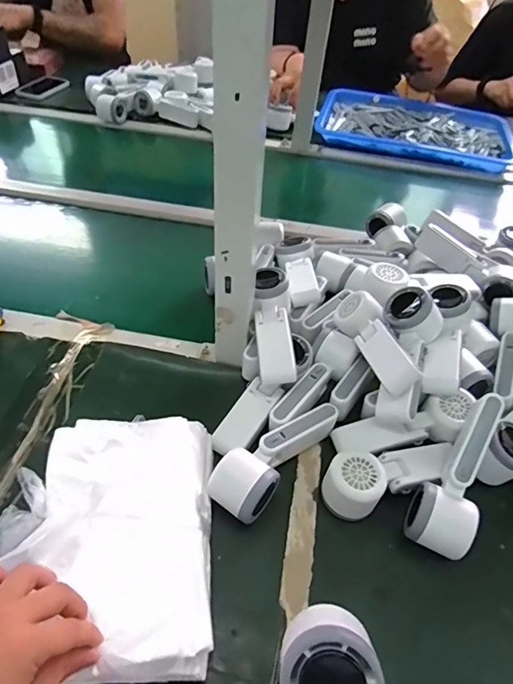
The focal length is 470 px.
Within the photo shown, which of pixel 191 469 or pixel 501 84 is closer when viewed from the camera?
pixel 191 469

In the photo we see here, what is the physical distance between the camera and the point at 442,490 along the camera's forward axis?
457 millimetres

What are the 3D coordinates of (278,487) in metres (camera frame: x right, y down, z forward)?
(0.024, 0.156, 0.500)

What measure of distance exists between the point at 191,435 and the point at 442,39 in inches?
42.16

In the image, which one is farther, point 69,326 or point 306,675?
point 69,326

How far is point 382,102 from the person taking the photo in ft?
4.103

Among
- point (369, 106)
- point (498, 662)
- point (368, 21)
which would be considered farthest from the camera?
point (368, 21)

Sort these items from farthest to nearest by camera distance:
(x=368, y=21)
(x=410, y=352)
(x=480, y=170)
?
(x=368, y=21) > (x=480, y=170) > (x=410, y=352)

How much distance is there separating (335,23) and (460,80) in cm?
42.1

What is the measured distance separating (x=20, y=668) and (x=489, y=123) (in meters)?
1.400

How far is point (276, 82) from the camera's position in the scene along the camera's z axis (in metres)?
1.134

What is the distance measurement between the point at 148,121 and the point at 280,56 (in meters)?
0.404

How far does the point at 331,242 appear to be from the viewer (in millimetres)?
767

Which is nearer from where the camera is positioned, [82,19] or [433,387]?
[433,387]

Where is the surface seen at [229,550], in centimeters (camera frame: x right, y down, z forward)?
(-2.6, 20.4, 45.6)

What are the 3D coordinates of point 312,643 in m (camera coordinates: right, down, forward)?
(0.032, 0.173, 0.267)

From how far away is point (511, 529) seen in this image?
0.489m

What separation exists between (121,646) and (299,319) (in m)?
0.418

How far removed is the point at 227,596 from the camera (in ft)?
1.410

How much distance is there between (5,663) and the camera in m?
0.287

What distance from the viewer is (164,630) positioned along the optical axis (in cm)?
36.8

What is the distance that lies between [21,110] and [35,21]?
0.297 meters

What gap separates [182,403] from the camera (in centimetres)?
54.6
